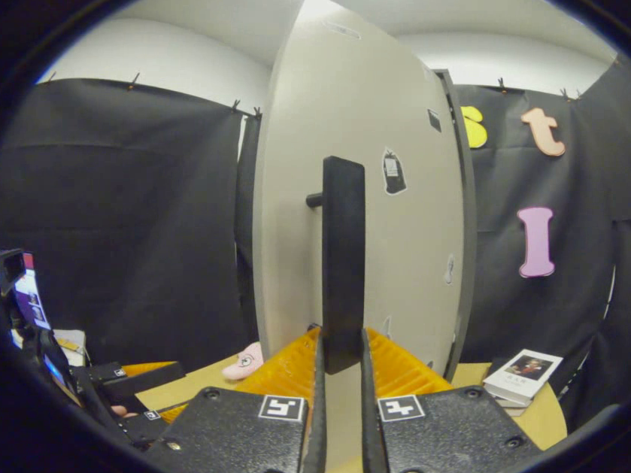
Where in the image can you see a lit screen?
(27, 293)

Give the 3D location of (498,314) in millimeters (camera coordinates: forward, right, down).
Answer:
(670, 680, 339)

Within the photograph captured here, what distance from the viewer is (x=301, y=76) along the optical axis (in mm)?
156

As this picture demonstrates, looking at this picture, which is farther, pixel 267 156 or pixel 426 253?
pixel 426 253

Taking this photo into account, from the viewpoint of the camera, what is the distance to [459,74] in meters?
0.743

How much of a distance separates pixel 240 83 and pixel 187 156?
3.393 feet

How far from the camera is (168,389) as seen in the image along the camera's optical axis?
42.1cm

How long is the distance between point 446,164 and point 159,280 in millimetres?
938

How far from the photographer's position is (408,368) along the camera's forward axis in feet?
0.293

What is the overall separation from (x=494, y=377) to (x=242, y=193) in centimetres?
120.9

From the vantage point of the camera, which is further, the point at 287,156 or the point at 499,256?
the point at 499,256

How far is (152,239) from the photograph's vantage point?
2.389ft

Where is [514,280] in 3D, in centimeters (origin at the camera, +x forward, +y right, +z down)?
(64.1, 71.9, 18.2)

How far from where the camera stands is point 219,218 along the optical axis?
926 millimetres

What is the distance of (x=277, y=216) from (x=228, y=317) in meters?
0.939

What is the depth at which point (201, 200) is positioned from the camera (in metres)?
0.879

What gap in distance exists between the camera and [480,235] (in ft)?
2.412

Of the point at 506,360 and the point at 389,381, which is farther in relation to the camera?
the point at 506,360
